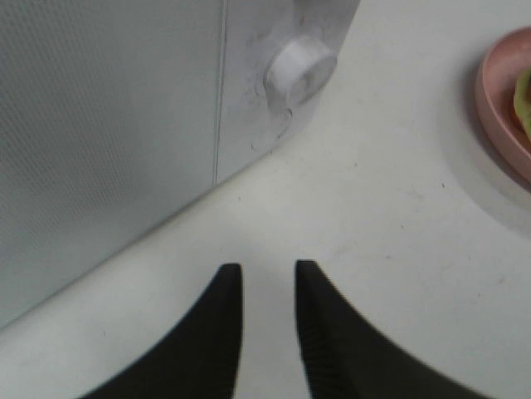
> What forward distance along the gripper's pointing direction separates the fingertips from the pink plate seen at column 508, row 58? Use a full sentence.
The gripper's remaining advance to be level with the pink plate is 31.9 cm.
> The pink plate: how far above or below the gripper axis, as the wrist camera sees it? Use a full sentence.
Looking through the wrist camera, the vertical separation between the gripper's forward line and the pink plate is 4.1 cm up.
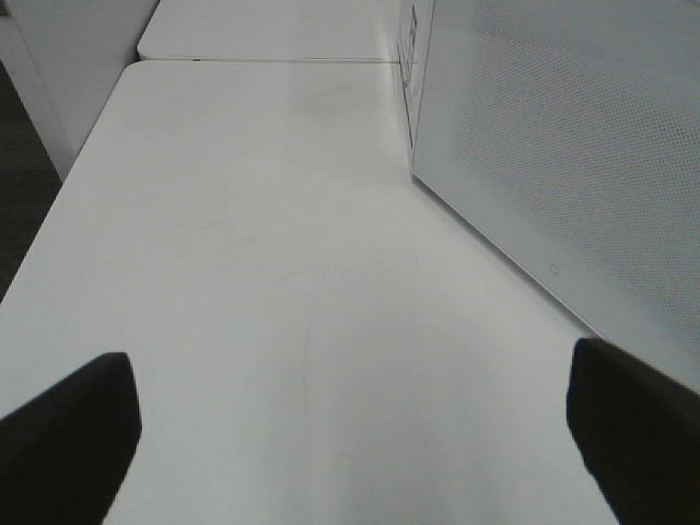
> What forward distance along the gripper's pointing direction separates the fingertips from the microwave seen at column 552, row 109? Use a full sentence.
The gripper's remaining advance to be level with the microwave is 26.5 cm.
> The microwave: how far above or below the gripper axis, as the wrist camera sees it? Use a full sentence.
Looking through the wrist camera, the vertical separation between the gripper's forward line and the microwave is 2.4 cm up.
